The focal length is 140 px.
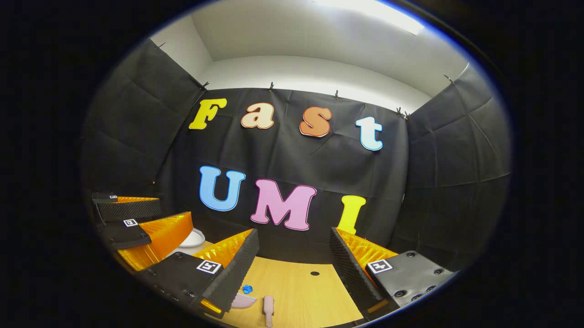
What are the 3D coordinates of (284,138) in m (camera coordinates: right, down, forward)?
(-0.044, -0.228, 0.744)

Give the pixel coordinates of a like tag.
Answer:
(380, 266)

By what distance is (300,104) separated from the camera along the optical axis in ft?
2.479

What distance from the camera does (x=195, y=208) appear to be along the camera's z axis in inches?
29.63

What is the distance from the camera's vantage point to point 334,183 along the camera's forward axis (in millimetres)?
734

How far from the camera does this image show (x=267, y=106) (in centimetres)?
75.1

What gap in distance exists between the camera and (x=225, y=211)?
2.472 ft

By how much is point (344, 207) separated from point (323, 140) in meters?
0.447

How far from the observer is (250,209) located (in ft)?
2.466

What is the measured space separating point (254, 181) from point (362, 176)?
2.023 feet

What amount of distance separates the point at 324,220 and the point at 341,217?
0.104 meters

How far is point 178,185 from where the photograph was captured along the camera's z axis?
0.735 meters

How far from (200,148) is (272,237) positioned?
797 millimetres

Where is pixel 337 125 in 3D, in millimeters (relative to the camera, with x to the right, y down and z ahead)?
(271, -338, 742)

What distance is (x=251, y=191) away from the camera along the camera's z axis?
2.466ft
